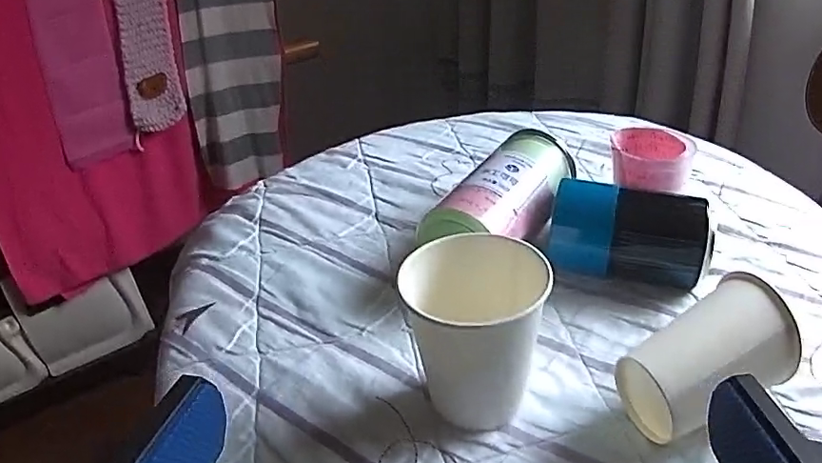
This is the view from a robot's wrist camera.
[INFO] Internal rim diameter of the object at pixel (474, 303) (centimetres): 6.4 centimeters
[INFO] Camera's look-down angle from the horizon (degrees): 34°
